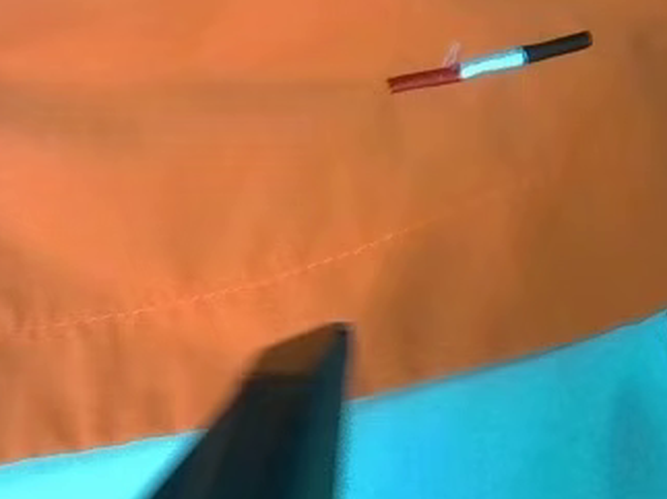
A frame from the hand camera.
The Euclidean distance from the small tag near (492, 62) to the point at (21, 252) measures 0.094 metres.
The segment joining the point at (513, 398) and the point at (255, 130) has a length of 0.068 metres.
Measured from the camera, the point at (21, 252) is 0.159 metres away.
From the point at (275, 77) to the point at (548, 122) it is 0.052 metres.
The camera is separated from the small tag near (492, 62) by 0.150 metres.
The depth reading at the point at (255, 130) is 0.155 metres.
